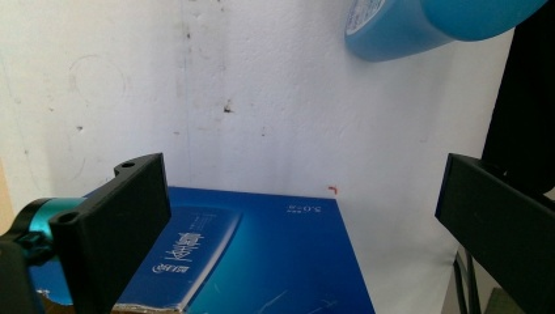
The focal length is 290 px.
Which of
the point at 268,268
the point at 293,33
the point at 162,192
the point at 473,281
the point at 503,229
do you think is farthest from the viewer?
the point at 473,281

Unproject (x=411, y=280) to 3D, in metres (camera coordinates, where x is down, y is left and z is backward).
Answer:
(0.144, -0.156, -0.329)

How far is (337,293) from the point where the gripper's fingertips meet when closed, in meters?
0.096

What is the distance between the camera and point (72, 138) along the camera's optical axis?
0.294m

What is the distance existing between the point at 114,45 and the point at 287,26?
0.164 m

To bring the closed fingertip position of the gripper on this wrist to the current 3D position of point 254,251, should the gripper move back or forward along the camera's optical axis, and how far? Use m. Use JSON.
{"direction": "forward", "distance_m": 0.088}

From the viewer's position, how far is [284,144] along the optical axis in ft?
0.945

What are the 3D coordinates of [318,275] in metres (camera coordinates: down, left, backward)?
(0.076, -0.026, -0.183)

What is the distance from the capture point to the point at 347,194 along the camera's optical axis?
0.301 m

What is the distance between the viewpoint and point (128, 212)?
7.6 centimetres

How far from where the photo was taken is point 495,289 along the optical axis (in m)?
1.090

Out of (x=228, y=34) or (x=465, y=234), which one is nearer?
(x=465, y=234)

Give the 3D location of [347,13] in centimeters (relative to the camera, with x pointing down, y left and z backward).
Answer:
(-12.8, -6.2, -25.3)

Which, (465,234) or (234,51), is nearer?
(465,234)

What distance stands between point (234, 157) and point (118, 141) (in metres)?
0.122

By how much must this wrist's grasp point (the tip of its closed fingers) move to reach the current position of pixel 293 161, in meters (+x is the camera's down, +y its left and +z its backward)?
(-0.003, -0.007, -0.179)

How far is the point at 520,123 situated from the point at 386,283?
0.241 meters

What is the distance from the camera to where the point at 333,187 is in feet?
0.982

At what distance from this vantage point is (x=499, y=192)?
0.075 meters

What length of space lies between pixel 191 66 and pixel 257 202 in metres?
0.145

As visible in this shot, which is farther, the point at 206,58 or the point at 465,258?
the point at 465,258

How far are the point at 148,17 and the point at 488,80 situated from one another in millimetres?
322

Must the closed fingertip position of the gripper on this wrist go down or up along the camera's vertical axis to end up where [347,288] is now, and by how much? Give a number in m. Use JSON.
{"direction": "down", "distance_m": 0.073}

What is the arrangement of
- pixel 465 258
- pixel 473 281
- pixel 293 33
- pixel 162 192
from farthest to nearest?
1. pixel 465 258
2. pixel 473 281
3. pixel 293 33
4. pixel 162 192

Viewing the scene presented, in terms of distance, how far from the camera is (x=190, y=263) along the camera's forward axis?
0.606ft

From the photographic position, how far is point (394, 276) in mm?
328

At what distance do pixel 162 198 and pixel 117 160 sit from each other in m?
0.242
